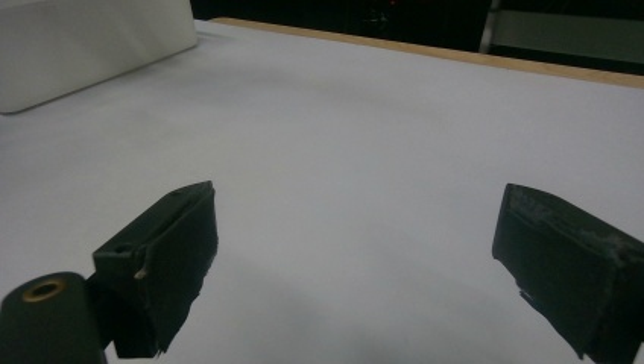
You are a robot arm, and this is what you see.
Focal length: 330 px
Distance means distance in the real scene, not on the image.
[INFO] distance from pixel 378,205 to pixel 412,49: 0.329 metres
[INFO] how much farther pixel 369,55 is than pixel 559,240: 0.365 metres
[INFO] measured depth of pixel 412,49: 0.464 metres
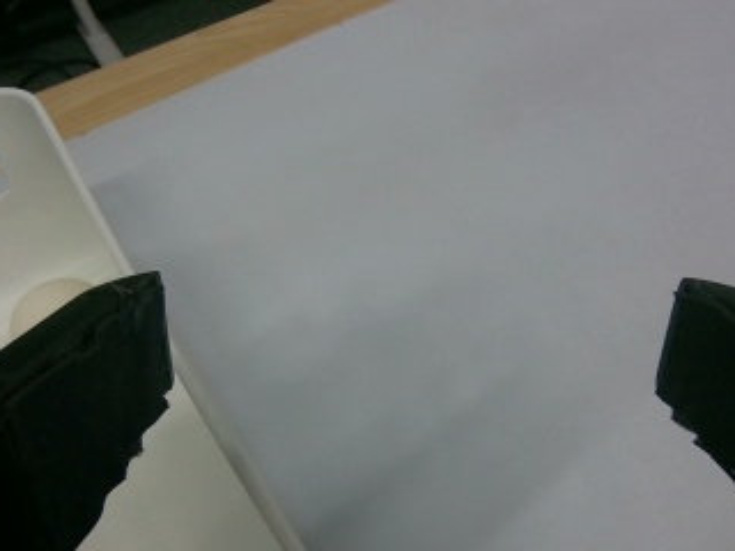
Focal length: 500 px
[INFO] distance from pixel 563,58 to pixel 625,129: 0.078 metres
[INFO] how much farther pixel 625,129 is than pixel 570,458: 0.107 metres
[INFO] measured depth of pixel 563,58: 0.347 metres
